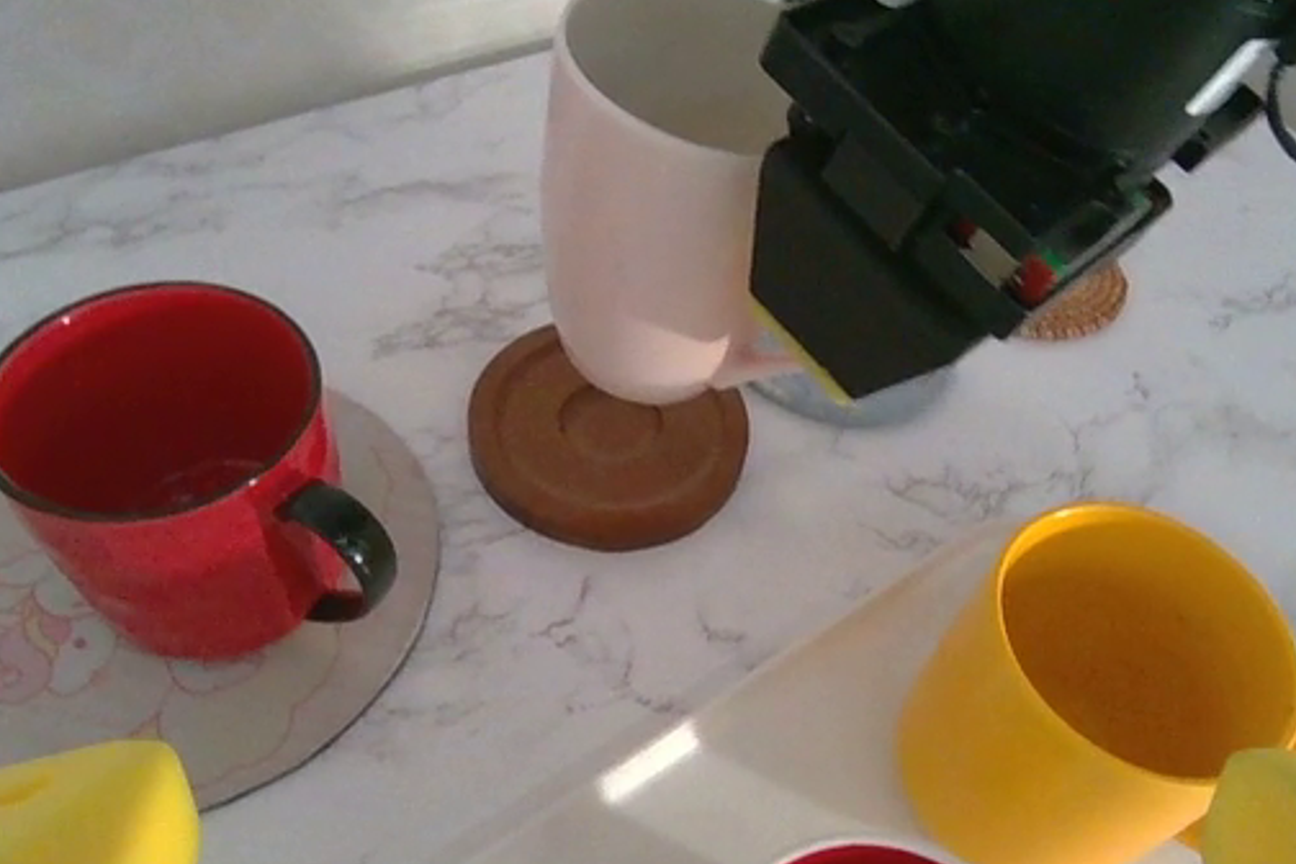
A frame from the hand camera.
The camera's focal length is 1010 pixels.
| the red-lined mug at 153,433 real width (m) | 0.079 |
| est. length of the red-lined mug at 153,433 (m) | 0.114 |
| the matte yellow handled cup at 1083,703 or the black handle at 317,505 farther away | matte yellow handled cup |
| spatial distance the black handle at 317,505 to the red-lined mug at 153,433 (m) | 0.102 |
